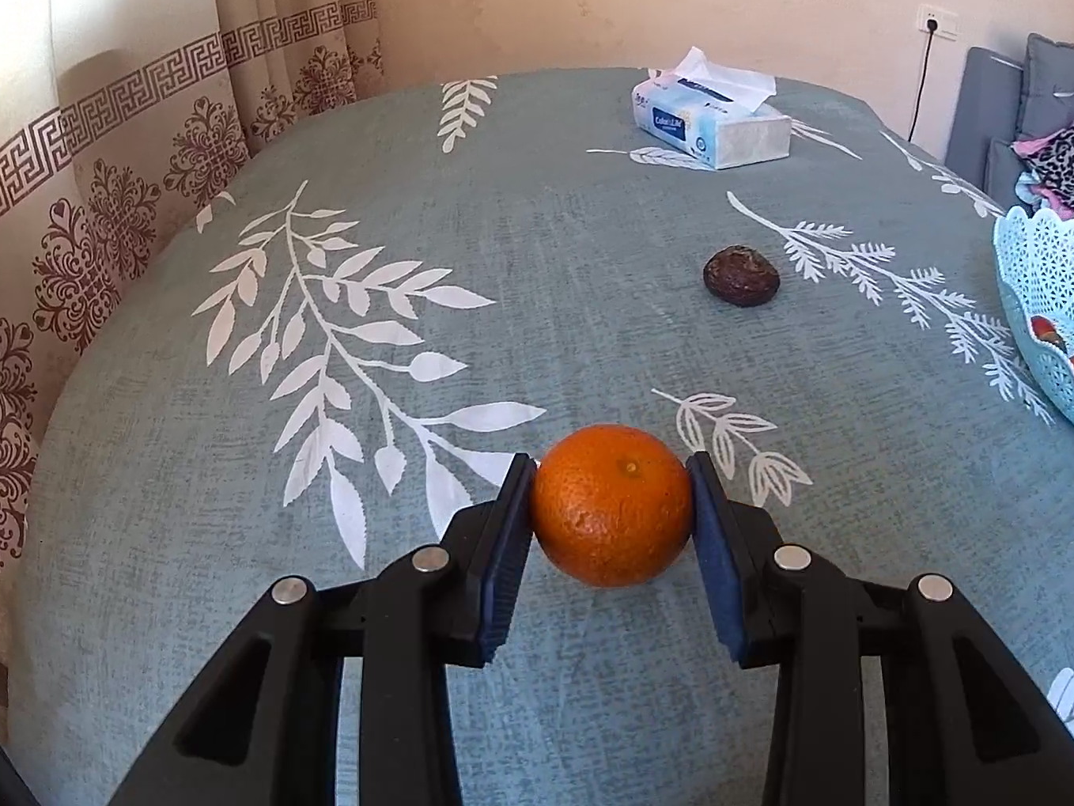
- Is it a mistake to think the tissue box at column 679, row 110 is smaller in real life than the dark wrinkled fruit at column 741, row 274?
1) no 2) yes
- 2
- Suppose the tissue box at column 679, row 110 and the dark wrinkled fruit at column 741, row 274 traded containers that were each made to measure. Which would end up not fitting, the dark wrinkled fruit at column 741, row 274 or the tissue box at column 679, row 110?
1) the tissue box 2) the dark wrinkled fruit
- 1
